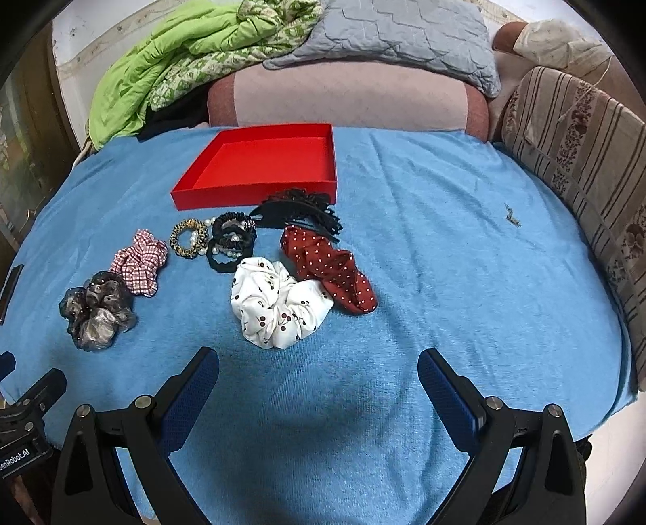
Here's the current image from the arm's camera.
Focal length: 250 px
The image puts the red plaid bow at [137, 263] at a depth of 0.228 metres.
Width-wise, the white scrunchie at [279, 310] comes in at 0.071 metres.
The camera is separated from the white scrunchie at [279, 310] by 0.177 metres.
The estimated distance from the white scrunchie at [279, 310] to the red plaid bow at [137, 263] is 0.189 metres.
